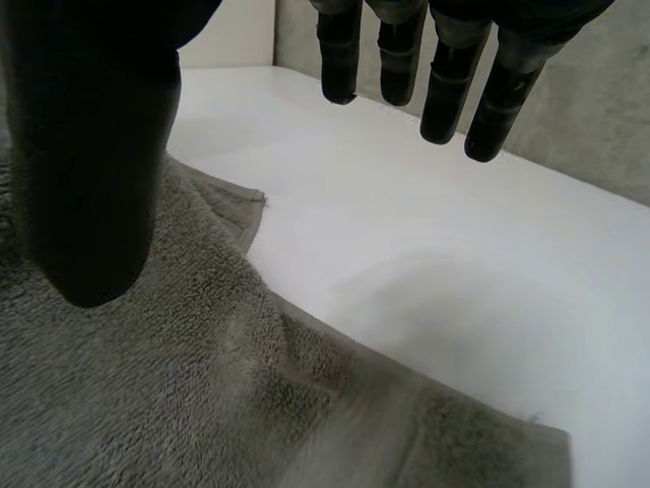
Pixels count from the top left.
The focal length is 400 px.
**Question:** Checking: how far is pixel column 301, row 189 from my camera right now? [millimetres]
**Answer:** 382

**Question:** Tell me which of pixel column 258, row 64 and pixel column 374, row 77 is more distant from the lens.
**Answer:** pixel column 258, row 64

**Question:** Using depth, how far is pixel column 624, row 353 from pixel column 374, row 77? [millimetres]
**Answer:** 590

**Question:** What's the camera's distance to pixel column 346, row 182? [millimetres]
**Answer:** 409

